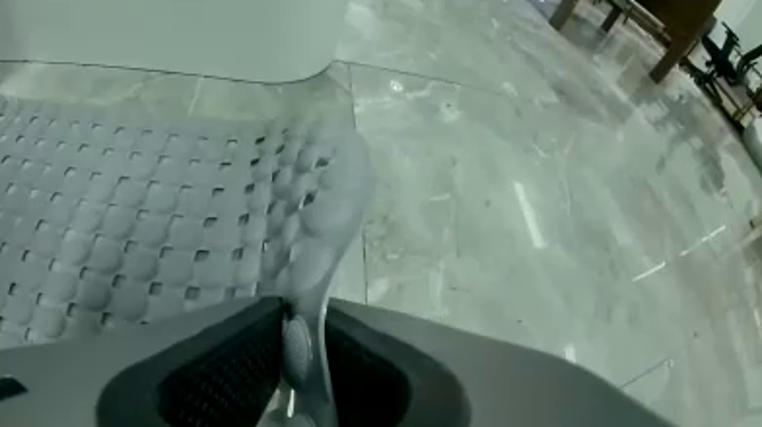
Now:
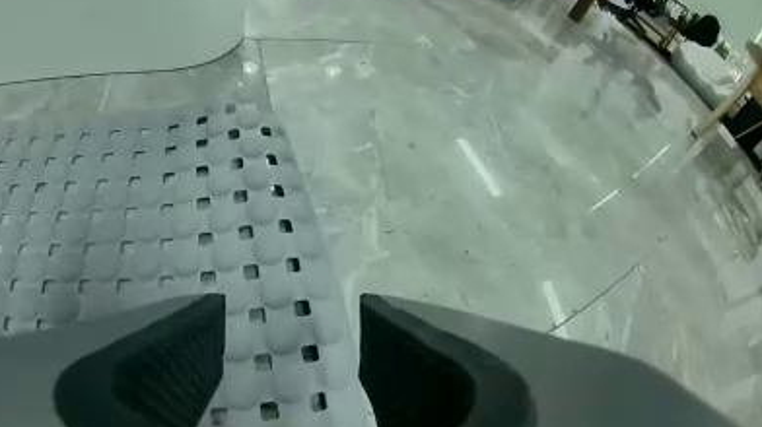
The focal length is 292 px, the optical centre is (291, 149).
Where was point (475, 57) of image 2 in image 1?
[556, 112]
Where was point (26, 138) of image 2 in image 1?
[112, 126]
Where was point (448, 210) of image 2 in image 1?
[510, 276]
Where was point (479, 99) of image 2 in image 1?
[555, 162]
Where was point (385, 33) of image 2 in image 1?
[472, 75]
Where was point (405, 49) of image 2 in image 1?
[490, 95]
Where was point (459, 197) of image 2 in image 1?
[523, 263]
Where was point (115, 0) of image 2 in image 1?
[220, 8]
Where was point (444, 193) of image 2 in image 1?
[509, 257]
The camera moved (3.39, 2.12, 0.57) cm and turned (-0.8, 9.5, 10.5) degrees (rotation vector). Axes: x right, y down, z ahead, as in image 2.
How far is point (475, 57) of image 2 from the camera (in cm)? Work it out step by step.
Match in image 1: (556, 112)
Lens distortion: too large to triangulate
Depth ≈ 43.8 cm
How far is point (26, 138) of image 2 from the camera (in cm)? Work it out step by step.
Match in image 1: (112, 126)
Lens distortion: too large to triangulate
Depth ≈ 22.2 cm
